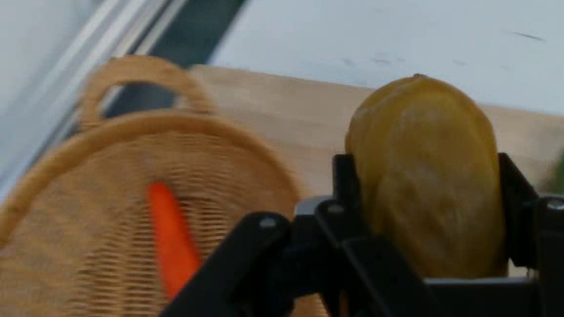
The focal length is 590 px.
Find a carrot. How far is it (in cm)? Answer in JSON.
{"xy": [171, 237], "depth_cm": 46.8}
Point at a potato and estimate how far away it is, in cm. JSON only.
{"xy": [424, 173], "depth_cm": 15.4}
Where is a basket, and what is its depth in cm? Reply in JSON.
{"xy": [107, 192], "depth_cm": 49.9}
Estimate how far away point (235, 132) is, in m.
0.48
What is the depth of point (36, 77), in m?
0.56
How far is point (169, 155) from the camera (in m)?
0.50
